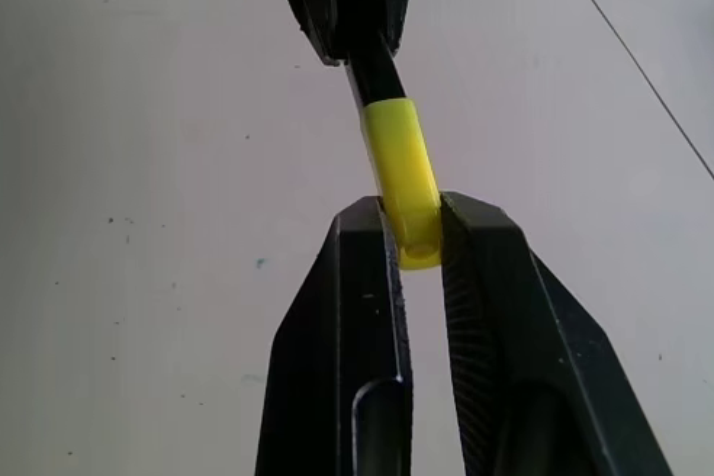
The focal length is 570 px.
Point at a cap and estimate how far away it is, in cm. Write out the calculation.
Position in the image: (395, 151)
Edges: (378, 191), (435, 176)
Apparent span = √((435 - 378)² + (191 - 176)²) = 59 px
True span ≈ 1.0 cm
Distance = focal length × true span / apparent span = 570 × 1.0 / 59 = 9.7 cm
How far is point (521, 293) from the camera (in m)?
0.067
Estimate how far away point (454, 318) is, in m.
0.081
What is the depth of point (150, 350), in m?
0.180
